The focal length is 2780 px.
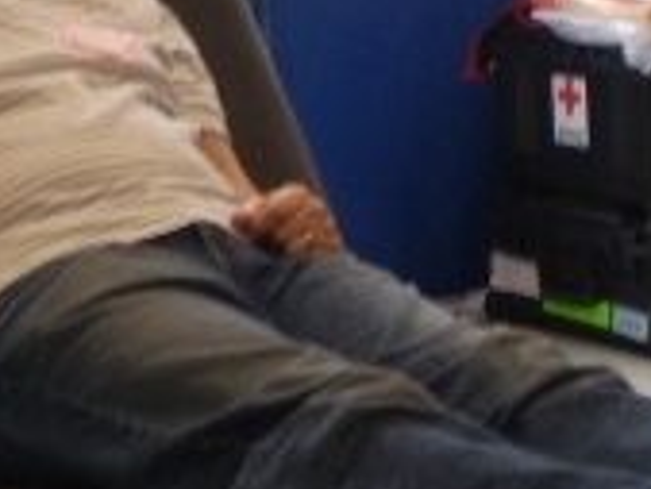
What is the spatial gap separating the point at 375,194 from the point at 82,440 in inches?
95.5

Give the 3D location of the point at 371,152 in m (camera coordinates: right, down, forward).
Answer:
(0.08, -0.15, 4.59)

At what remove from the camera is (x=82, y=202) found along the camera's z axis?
2577mm

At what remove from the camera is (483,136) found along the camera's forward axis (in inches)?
185

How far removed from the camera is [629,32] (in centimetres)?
429

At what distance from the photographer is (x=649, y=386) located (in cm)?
425

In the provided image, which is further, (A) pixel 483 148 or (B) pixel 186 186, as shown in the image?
(A) pixel 483 148

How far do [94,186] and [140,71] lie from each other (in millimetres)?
237

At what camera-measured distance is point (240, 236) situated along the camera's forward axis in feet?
8.60

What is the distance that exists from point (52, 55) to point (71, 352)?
53cm

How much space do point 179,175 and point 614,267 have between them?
1.85 metres

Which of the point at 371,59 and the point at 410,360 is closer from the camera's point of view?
the point at 410,360

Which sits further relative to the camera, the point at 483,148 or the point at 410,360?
the point at 483,148

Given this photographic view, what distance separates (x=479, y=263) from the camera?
188 inches

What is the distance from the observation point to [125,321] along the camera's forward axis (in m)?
2.31

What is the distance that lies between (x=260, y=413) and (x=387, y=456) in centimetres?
13

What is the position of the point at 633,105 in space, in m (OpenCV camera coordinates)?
(0.48, -0.22, 4.33)

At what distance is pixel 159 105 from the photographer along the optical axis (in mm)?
2798

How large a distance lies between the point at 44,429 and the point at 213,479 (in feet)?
0.64

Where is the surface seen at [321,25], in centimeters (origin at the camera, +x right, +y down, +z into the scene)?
(-1, -35, 447)

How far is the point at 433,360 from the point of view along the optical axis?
2348mm
